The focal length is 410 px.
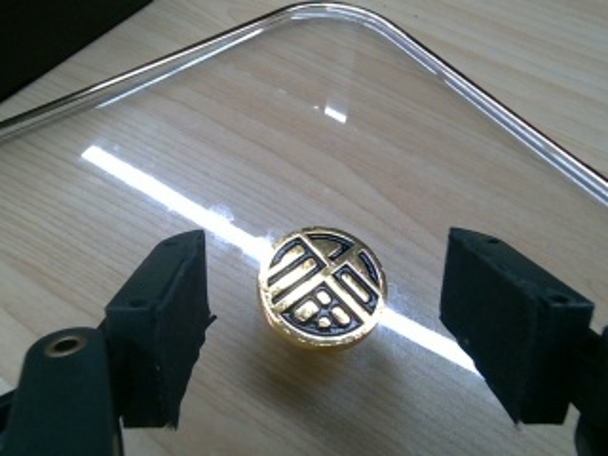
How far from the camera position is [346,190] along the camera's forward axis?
0.157m

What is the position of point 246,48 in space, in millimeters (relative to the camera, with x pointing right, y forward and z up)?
(-28, 194, 85)

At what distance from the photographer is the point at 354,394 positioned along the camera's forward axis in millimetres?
120

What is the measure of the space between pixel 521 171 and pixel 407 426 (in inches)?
4.44

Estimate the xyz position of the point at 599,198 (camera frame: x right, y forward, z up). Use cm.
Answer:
(11.8, 16.8, 1.2)

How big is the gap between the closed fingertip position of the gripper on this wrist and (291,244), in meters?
0.009

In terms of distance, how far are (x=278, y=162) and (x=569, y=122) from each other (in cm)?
13.5

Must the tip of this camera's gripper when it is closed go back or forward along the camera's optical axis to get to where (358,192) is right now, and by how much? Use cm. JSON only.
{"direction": "forward", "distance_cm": 4.5}

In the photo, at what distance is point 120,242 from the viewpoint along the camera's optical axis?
5.36 inches

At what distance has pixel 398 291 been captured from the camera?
0.138 metres

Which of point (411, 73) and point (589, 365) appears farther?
point (411, 73)

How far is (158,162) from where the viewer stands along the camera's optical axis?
0.508 ft

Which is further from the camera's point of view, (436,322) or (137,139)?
(137,139)

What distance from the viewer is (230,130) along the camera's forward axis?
16.7 centimetres

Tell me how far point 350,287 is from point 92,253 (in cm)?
8.5

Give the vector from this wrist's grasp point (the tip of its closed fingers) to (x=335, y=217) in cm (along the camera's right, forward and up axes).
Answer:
(0.6, 3.8, 1.0)

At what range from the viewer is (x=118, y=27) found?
0.193 metres

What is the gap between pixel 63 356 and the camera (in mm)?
59

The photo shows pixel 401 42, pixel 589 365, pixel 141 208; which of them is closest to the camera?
pixel 589 365

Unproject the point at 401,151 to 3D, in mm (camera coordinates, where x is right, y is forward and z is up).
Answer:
(40, 170, 31)

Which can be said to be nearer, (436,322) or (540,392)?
(540,392)

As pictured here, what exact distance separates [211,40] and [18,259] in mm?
127

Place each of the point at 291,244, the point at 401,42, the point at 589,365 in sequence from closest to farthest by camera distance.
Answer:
the point at 589,365
the point at 291,244
the point at 401,42

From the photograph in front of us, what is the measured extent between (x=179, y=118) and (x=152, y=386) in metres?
0.126

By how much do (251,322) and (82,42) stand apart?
0.150 metres

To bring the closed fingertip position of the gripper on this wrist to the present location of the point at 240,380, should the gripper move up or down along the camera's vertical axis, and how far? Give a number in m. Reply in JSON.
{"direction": "down", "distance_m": 0.037}

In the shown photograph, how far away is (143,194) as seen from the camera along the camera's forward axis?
147 mm
